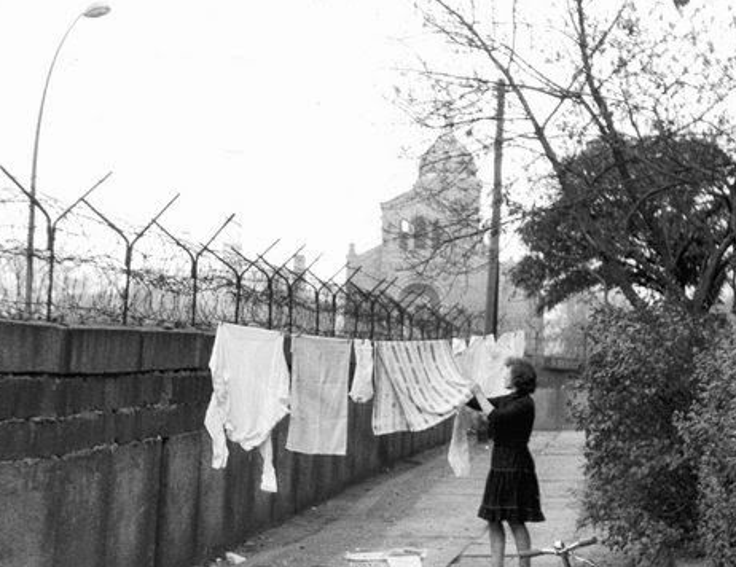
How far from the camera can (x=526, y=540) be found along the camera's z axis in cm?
948

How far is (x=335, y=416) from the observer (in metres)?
11.8

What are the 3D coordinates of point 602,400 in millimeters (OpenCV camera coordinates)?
(1689, 841, 9529)

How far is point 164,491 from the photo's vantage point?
9871 millimetres

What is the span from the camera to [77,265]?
8.63 metres

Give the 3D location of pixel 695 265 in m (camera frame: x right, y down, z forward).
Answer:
(4.09, -0.23, 16.57)

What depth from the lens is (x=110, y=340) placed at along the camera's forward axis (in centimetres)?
885

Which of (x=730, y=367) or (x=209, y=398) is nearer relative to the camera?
(x=730, y=367)

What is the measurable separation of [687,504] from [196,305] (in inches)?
172

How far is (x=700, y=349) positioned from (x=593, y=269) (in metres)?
6.02

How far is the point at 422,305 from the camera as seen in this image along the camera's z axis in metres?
21.6

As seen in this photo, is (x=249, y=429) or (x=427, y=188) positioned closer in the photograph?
(x=249, y=429)

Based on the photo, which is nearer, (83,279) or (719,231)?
(83,279)

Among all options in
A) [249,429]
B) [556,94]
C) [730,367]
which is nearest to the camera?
[730,367]

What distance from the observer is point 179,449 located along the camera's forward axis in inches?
403

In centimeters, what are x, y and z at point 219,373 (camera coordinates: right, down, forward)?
(-108, 65, 964)

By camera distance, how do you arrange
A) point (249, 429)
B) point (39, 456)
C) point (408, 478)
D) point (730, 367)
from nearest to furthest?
point (730, 367) < point (39, 456) < point (249, 429) < point (408, 478)

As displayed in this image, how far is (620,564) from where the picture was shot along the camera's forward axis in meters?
10.1

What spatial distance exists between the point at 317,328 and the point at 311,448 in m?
2.99

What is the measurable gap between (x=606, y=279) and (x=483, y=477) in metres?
4.85

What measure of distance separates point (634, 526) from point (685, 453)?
1110 mm

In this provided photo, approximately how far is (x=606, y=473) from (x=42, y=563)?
3943 millimetres

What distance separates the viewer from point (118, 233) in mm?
9138
